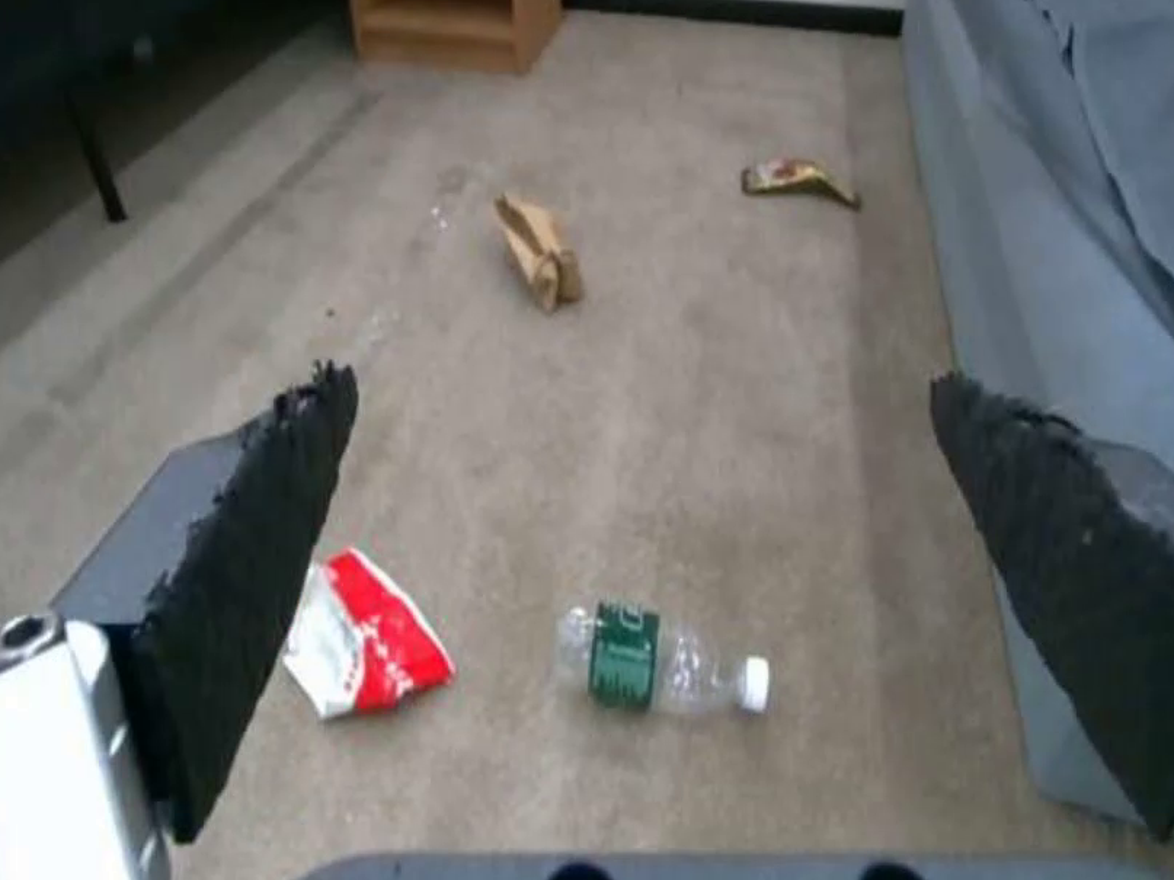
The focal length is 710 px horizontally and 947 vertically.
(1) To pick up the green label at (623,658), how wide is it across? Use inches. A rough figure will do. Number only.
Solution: 2
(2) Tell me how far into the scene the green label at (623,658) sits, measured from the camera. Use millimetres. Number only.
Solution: 577
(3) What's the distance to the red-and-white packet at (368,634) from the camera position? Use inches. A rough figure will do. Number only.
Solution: 25
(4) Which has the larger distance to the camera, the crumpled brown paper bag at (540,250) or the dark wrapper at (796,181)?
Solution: dark wrapper
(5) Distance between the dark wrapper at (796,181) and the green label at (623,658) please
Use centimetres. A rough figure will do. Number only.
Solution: 81
